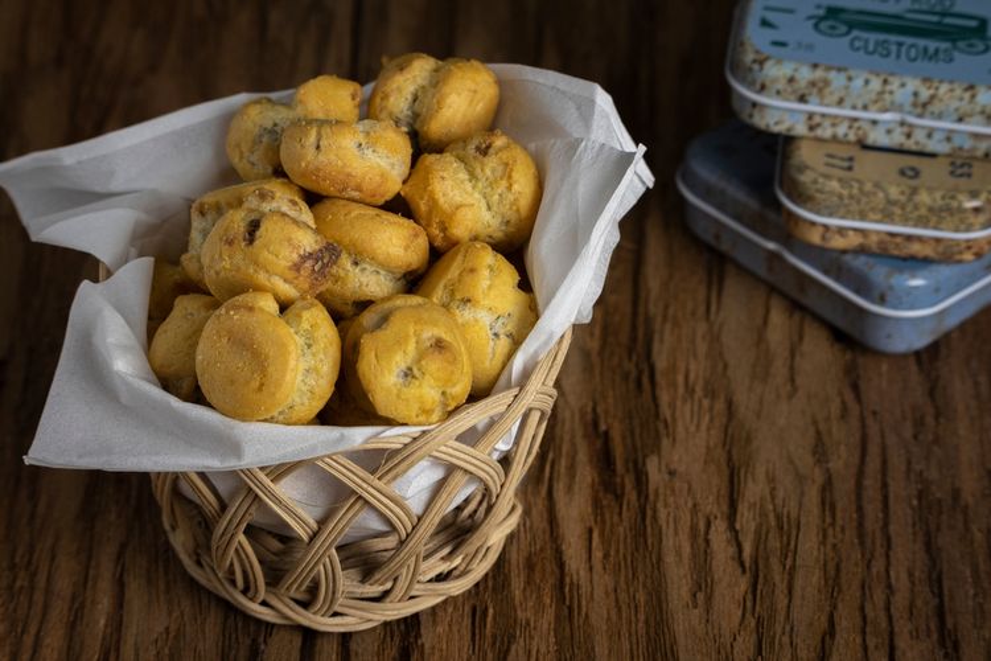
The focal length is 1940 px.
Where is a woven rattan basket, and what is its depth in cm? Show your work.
Pixel: (382, 558)
Opposite edges: (196, 578), (533, 459)
Apparent span = sqrt((533 - 196)^2 + (578 - 459)^2) = 357 px
True span: about 13.1 cm
Distance = focal length * true span / apparent span = 1940 * 13.1 / 357 = 71.2 cm
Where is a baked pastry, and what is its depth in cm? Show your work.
Pixel: (482, 307)
Opposite edges: (461, 243), (501, 372)
Apparent span = sqrt((501 - 461)^2 + (372 - 243)^2) = 135 px
True span: about 4.8 cm
Distance = focal length * true span / apparent span = 1940 * 4.8 / 135 = 69.0 cm
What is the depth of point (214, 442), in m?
0.658
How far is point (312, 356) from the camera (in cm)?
66.3
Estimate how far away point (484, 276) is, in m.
0.697
